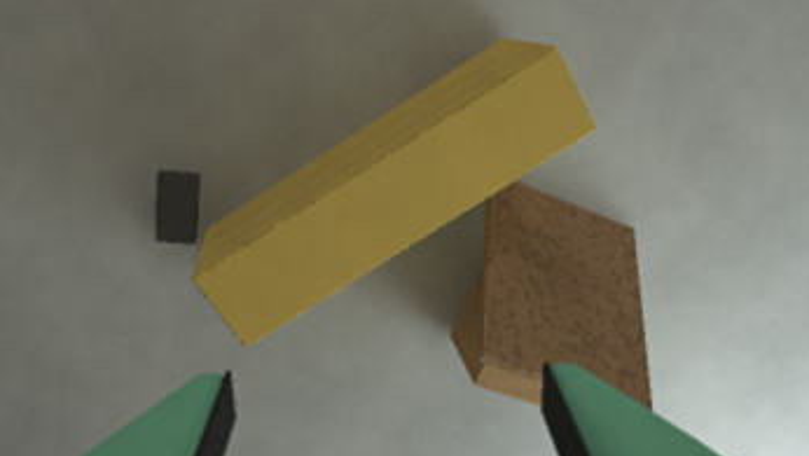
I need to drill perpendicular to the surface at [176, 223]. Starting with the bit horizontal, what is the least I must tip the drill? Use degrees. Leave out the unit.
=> 90
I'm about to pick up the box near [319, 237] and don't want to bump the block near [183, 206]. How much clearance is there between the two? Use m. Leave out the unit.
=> 0.005
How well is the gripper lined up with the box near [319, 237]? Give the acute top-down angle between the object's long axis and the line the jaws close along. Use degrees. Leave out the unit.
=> 30
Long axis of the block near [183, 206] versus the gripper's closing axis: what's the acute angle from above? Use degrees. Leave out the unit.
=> 82
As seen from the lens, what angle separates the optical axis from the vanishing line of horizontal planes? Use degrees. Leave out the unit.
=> 71
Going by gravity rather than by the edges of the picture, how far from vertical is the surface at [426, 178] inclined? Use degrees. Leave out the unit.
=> 90
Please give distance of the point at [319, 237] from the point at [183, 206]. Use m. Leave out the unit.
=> 0.096
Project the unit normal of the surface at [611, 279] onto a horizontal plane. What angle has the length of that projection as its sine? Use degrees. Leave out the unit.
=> 53
